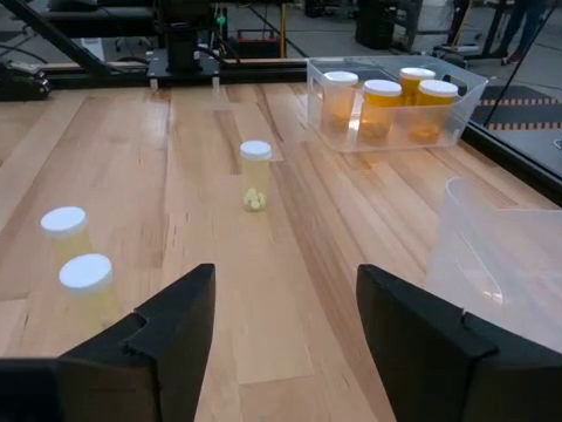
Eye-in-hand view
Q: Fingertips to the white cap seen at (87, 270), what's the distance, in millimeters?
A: 141 mm
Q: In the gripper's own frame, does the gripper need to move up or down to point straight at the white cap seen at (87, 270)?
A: down
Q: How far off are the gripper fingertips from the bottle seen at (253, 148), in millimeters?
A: 239 mm
